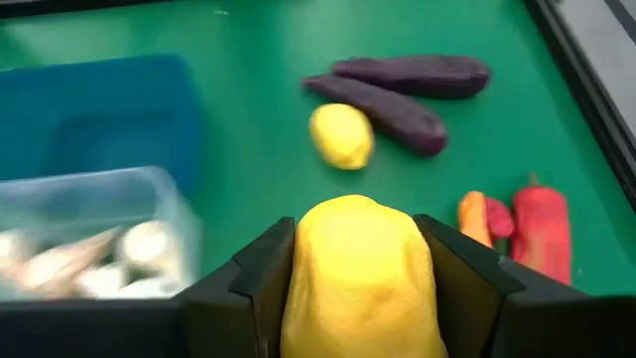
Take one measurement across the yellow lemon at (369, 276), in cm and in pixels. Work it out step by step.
True size ≈ 3.7 cm
Endpoints: (292, 276), (433, 276)
Apparent size = 433 − 292 = 141 px
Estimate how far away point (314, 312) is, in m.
0.074
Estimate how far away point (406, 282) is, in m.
0.078
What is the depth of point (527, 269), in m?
0.068
